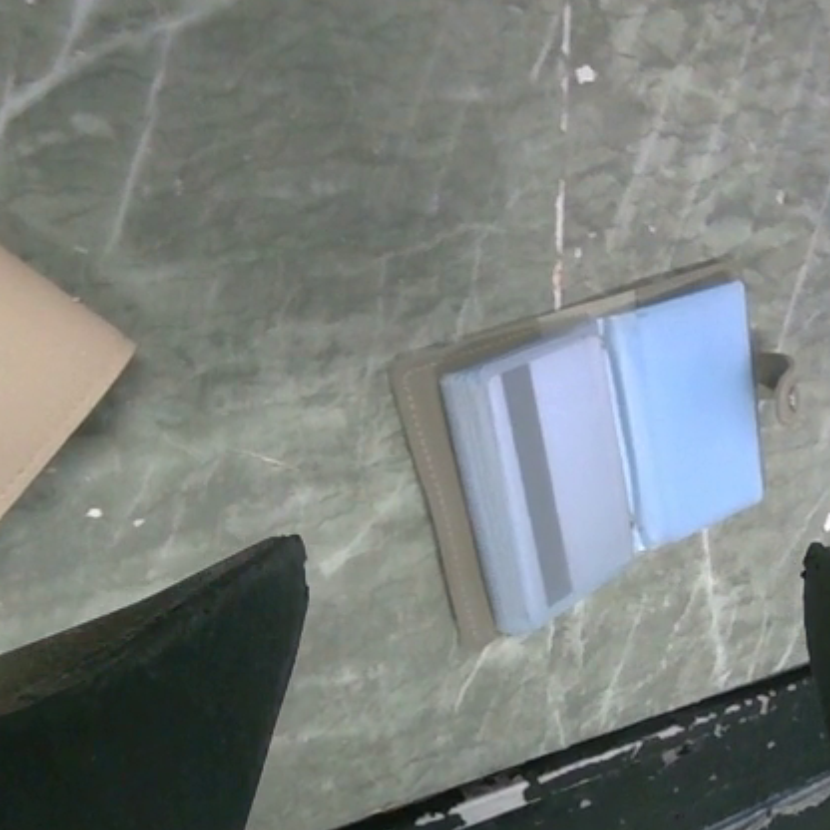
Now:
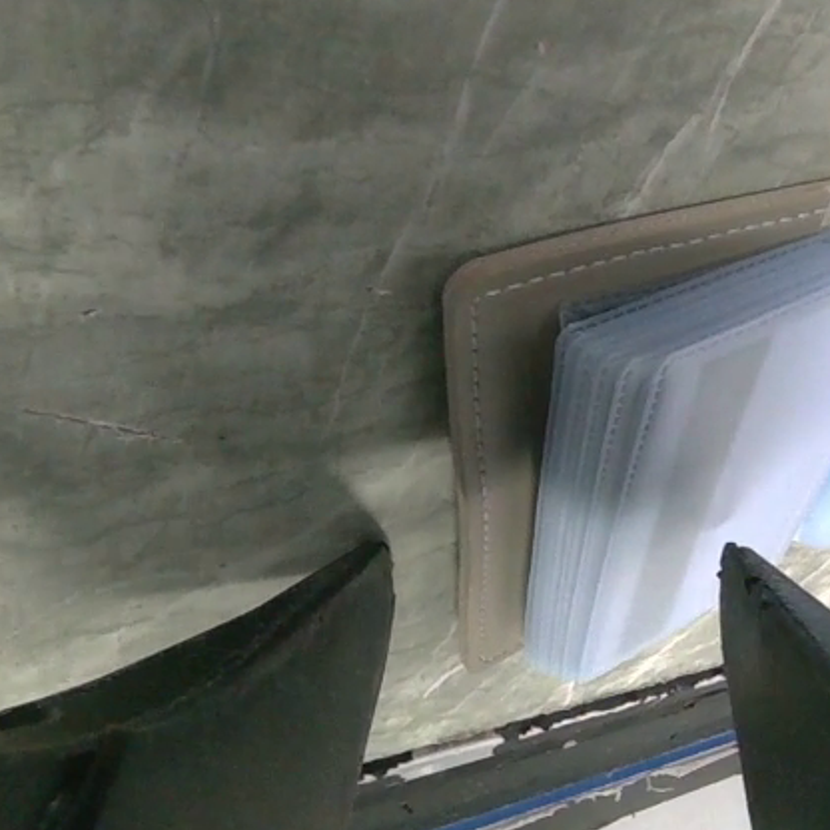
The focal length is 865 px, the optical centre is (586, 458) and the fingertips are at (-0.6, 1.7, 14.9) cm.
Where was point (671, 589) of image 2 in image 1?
[560, 554]
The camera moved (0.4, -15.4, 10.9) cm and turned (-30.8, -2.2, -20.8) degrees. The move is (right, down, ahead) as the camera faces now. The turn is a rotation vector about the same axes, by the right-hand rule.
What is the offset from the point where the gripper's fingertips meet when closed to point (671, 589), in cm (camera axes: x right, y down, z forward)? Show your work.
Match in image 1: (560, 554)
Lens distortion: small
With the camera's turn undone = (560, 554) rotated by (30.8, 2.2, 20.8) degrees = (648, 65)
Shift in y = 65 − 589 = -524 px
Pixels from centre = 65 − 458 = -393 px
Depth = (focal length × move down − pixels from centre × move ahead) / shift = (865 × (-15.4) − (-393) × 10.9) / (-524) = (-13321 − (-4283.7)) / (-524) = -9037.3 / (-524) = 17.2 cm
Right of the camera = (x − centre x) × depth / focal length = (671 − 586) × 17.2 / 865 = 1.7 cm
Down from the camera = (y − centre y) × depth / focal length = (589 − 458) × 17.2 / 865 = 2.6 cm
Offset = (right, down, depth) − fingertips = (1.7, 2.6, 17.2) − (-0.6, 1.7, 14.9) = (2.3, 0.9, 2.3) cm
Between the fingers? no
